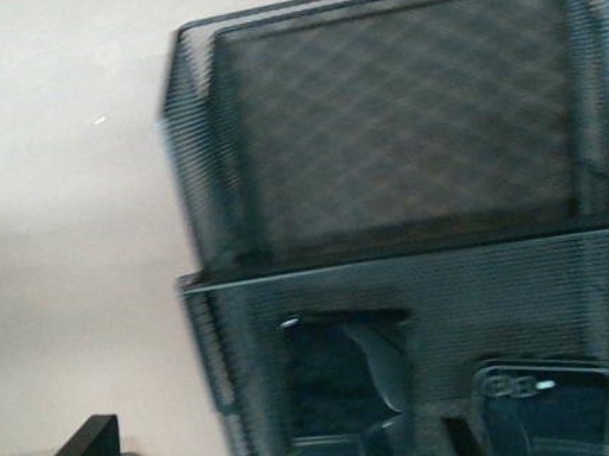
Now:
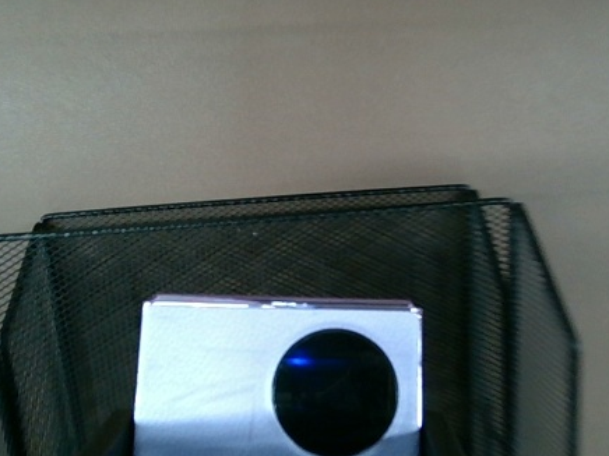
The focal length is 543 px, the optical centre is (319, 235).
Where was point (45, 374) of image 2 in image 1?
[234, 147]
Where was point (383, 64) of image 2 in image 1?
out of view
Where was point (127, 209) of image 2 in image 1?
[280, 17]
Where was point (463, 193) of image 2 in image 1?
out of view
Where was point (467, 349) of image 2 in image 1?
[571, 111]
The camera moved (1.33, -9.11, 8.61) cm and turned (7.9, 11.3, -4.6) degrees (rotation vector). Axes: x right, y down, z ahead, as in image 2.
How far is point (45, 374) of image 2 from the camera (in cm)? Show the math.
In image 1: (234, 147)
Lens distortion: small
Without the rotation = (234, 147) rotated by (-7.9, -11.3, 4.6) degrees = (126, 209)
Disparity in y = 209 − 374 = -165 px
Pixels from centre = 209 − 235 = -26 px
Depth = (focal length × move down − pixels from centre × move ahead) ÷ disparity = (543 × (-9.11) − (-26) × 8.61) ÷ (-165) = (-4946.73 − (-223.86)) ÷ (-165) = -4722.87 ÷ (-165) = 28.6 cm
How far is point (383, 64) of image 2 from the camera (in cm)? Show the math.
In image 1: out of view, so can't triangulate
Depth by eye ≈ 29.9 cm
